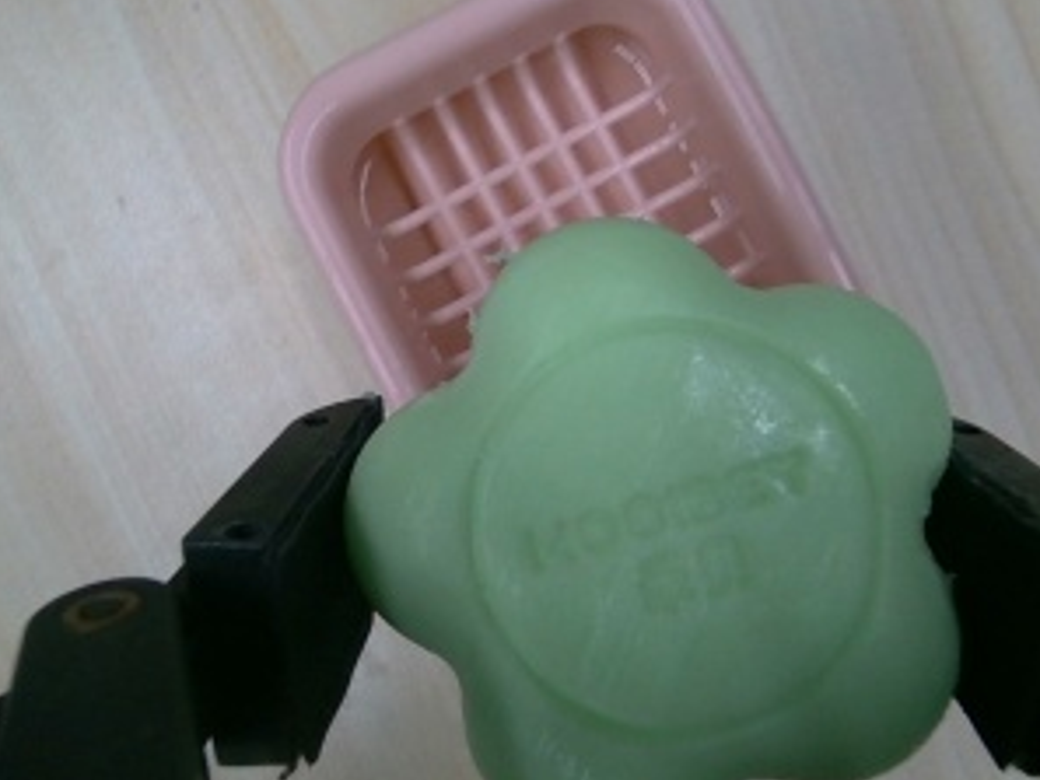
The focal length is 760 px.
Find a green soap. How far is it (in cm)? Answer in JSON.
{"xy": [639, 505], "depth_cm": 6.7}
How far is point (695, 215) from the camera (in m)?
0.145
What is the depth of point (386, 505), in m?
0.074
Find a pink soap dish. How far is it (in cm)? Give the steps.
Location: (562, 106)
Edge pixels: (345, 299), (753, 91)
Span in the image = √((753 − 345)² + (299 − 91)²) = 458 px
Real span ≈ 8.0 cm
Distance from the camera = focal length × real span / span in the image = 760 × 8.0 / 458 = 13.3 cm
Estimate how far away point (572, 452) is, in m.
0.068
